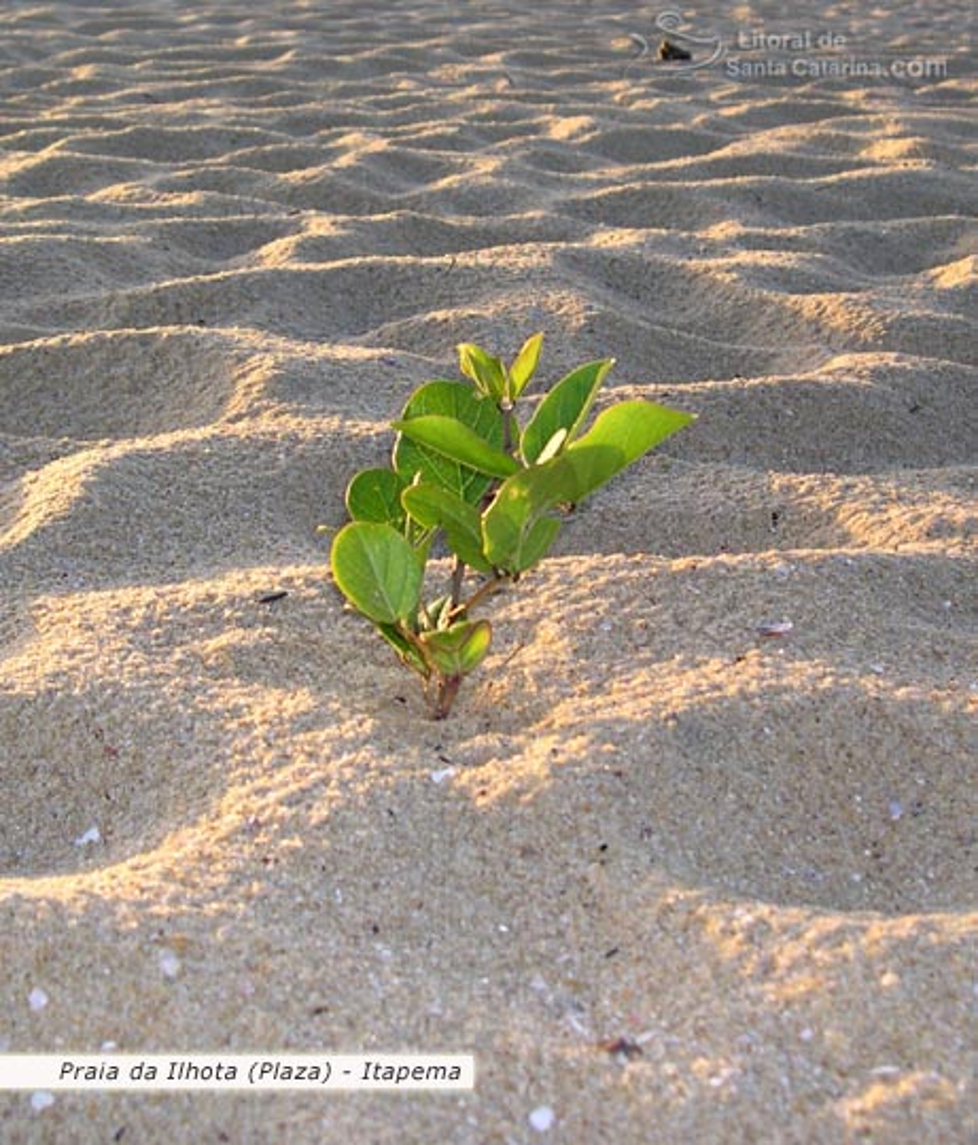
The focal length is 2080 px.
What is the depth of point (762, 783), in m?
0.866
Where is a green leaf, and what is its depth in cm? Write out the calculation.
Location: (569, 480)
Edges: (482, 550), (662, 406)
Span in the image = sqrt((662 - 482)^2 + (550 - 406)^2) = 231 px
Physical span ≈ 8.9 cm
Depth = focal length * physical span / span in the image = 2080 * 8.9 / 231 = 80.1 cm
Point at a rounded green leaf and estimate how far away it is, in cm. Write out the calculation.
Location: (435, 461)
Edges: (442, 486), (457, 382)
Span in the image = sqrt((457 - 442)^2 + (486 - 382)^2) = 105 px
Physical span ≈ 4.3 cm
Depth = focal length * physical span / span in the image = 2080 * 4.3 / 105 = 85.2 cm
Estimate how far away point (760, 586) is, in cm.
99.8
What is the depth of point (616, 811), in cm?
84.0
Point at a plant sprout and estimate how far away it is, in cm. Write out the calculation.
Location: (480, 499)
Edges: (374, 626), (603, 359)
Span in the image = sqrt((603 - 374)^2 + (626 - 359)^2) = 352 px
Physical span ≈ 14.1 cm
Depth = focal length * physical span / span in the image = 2080 * 14.1 / 352 = 83.3 cm
